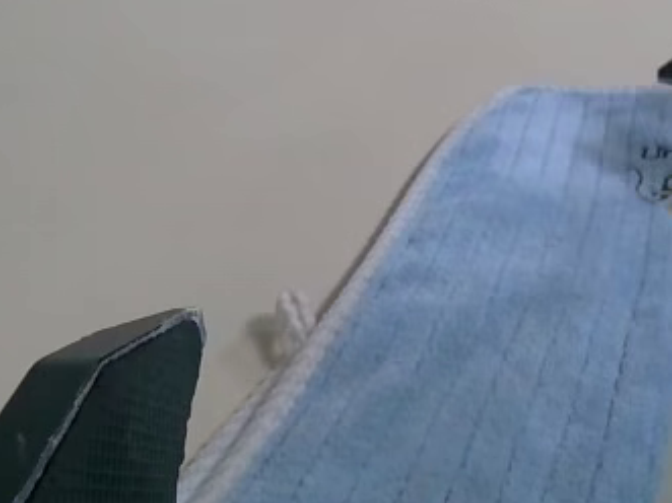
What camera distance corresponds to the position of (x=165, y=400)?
0.299 ft

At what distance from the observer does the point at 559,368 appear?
24.4cm

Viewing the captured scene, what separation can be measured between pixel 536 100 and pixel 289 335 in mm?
202

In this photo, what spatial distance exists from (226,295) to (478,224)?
0.099 m

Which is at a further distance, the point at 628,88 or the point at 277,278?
the point at 628,88

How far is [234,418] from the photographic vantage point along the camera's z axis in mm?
231

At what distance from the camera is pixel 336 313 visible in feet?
0.876

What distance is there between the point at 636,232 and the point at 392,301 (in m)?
0.109

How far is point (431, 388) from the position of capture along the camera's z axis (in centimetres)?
23.3

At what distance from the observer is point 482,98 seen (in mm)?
404

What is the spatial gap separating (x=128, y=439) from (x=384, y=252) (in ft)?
0.714

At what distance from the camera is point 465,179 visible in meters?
0.333

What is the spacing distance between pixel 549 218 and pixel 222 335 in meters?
0.135

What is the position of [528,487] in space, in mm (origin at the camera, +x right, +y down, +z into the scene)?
(51, 63, 208)

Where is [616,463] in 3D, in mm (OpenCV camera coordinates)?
(78, 59, 216)

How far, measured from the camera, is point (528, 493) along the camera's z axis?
8.12 inches

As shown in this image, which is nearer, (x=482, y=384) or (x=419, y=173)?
(x=482, y=384)

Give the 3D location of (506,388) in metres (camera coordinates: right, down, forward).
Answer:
(0.051, 0.041, 0.235)

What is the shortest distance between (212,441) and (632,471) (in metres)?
0.117

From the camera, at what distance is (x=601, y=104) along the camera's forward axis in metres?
0.388
